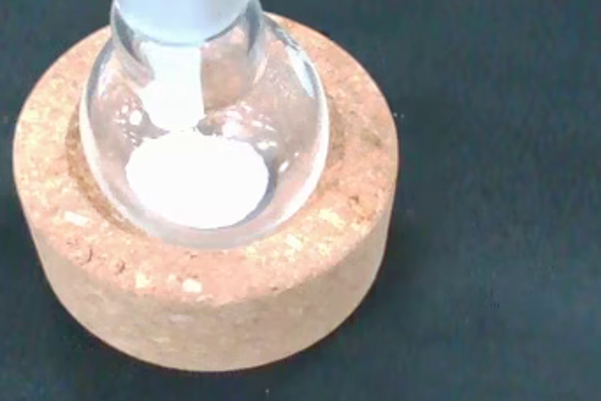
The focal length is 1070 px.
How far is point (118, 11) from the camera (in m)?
0.185
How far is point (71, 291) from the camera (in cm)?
22.0
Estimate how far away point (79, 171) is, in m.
0.216
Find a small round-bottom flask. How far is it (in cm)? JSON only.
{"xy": [202, 108], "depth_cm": 20.2}
